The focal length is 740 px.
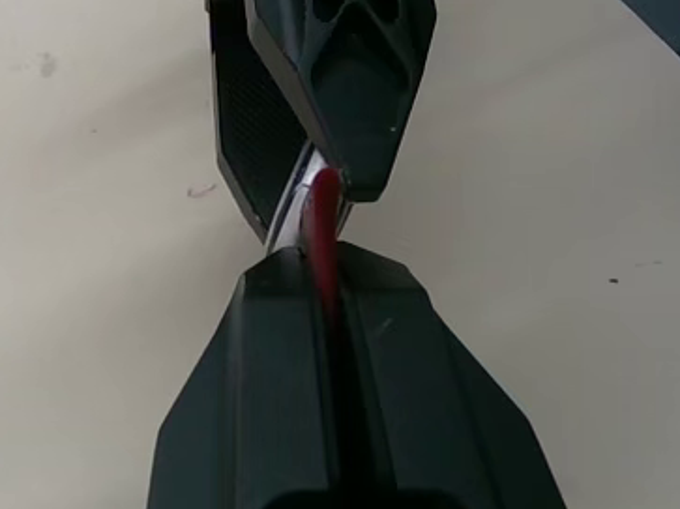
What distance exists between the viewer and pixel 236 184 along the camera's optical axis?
156 millimetres

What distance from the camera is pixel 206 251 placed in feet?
0.751

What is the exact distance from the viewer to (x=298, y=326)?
0.239 feet

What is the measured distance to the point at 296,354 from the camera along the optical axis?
70 mm

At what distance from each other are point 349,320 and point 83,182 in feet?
0.710

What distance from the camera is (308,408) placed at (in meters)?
0.065

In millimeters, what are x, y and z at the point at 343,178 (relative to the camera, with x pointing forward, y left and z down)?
(104, 0, -11)

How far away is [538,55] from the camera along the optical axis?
23.7 cm

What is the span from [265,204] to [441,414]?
9.0 cm

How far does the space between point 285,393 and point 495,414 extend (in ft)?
0.064

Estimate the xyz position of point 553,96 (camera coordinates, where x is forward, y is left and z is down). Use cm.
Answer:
(22.6, -6.3, -4.7)

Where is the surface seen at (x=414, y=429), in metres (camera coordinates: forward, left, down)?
(0.065, -0.006, 0.015)

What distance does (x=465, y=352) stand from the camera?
76 mm

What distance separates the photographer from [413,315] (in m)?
0.076

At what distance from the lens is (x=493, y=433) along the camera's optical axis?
0.225 feet
